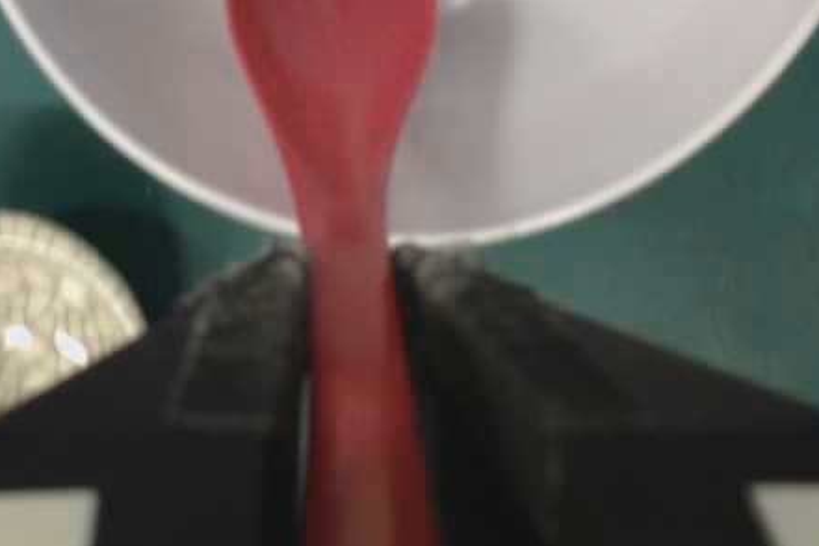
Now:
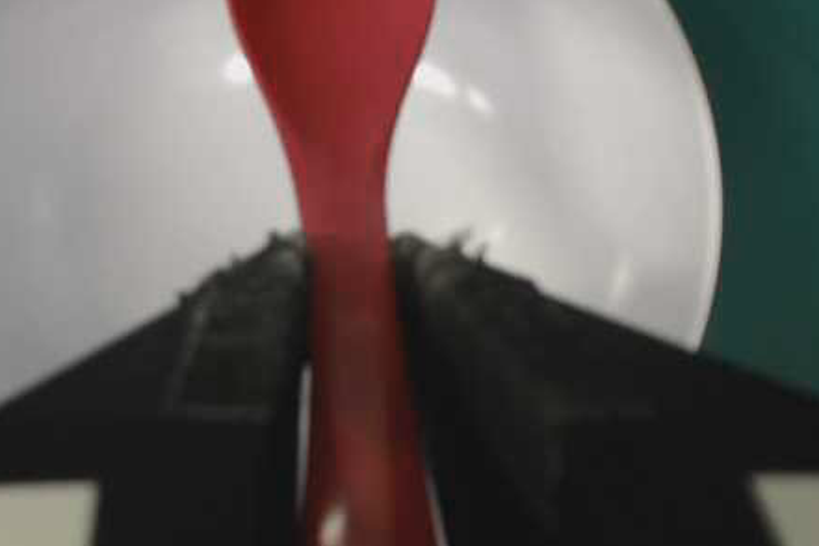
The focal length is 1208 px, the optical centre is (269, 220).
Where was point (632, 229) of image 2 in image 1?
out of view
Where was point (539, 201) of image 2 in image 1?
out of view
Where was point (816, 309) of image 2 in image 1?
out of view
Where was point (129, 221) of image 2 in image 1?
out of view
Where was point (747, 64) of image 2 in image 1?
out of view
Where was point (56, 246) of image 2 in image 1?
out of view
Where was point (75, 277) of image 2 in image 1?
out of view
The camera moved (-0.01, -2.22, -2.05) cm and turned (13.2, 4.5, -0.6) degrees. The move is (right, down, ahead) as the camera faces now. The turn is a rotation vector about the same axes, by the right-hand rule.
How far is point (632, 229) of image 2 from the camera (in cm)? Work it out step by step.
Same point in image 1: out of view, so can't triangulate
Depth: about 24.0 cm
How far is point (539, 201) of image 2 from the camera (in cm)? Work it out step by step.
Same point in image 1: out of view, so can't triangulate
Depth: about 26.2 cm
